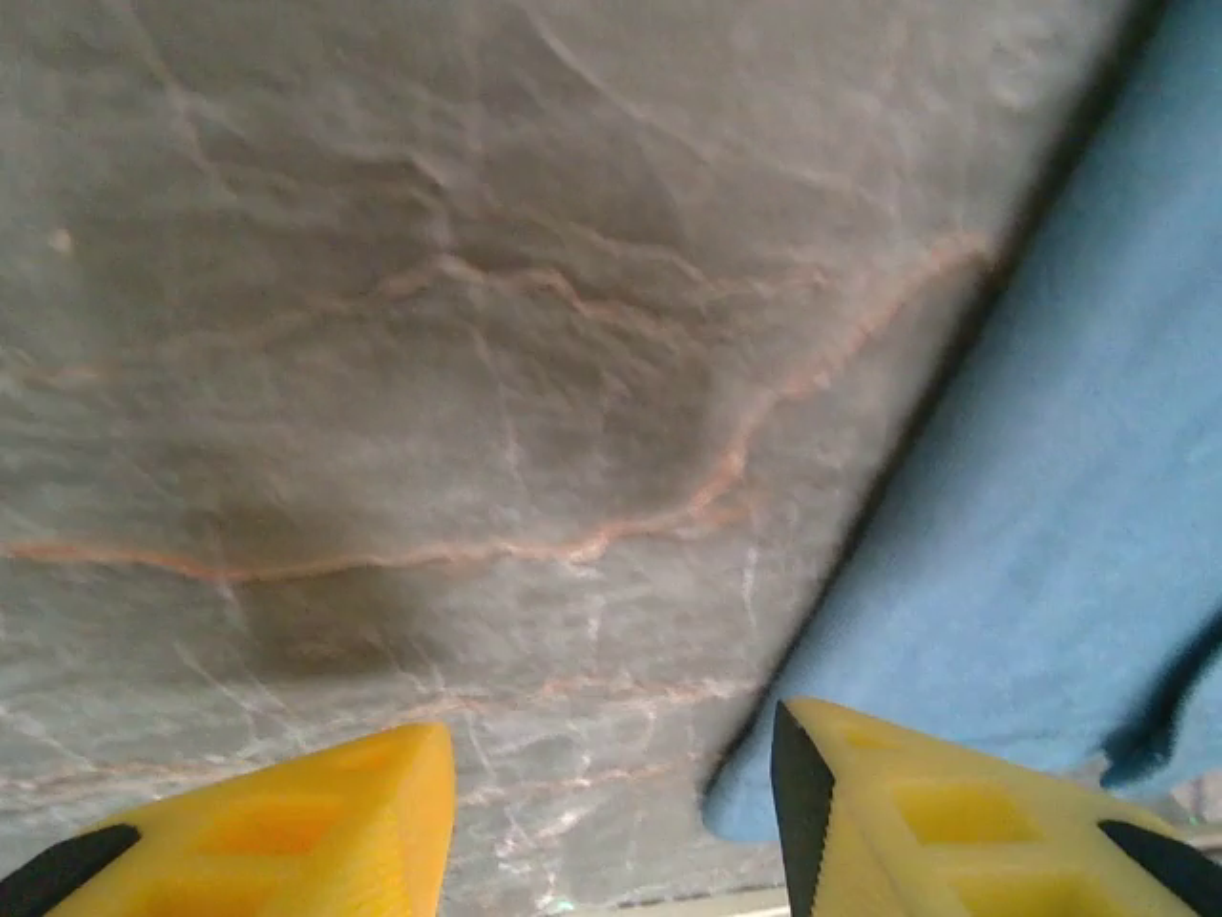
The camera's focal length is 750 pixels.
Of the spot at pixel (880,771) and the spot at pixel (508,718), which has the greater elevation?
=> the spot at pixel (880,771)
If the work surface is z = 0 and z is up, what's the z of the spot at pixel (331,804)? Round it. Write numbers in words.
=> three centimetres
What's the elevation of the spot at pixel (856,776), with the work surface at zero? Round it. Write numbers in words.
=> four centimetres
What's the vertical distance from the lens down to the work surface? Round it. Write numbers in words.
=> six centimetres
